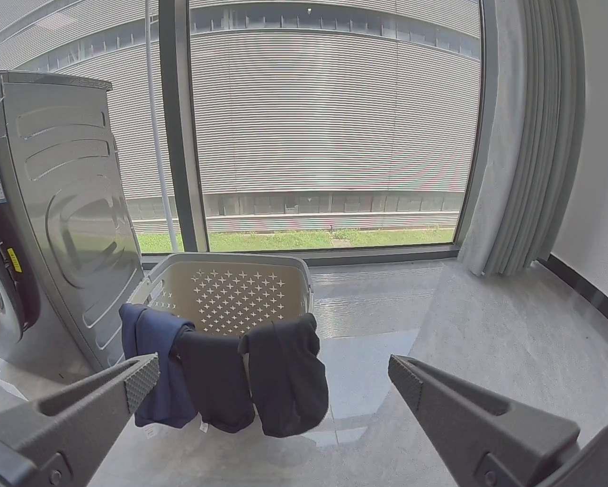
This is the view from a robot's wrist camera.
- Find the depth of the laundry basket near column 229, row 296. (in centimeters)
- The laundry basket near column 229, row 296 sits about 65.7 cm away.
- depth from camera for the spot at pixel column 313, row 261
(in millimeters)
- It's 1214 mm away.
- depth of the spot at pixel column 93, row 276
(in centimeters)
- I'd say 47.7 cm.
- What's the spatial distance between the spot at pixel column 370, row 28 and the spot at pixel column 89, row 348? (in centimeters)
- Roughly 149.3 cm.
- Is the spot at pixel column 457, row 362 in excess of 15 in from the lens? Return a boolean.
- true
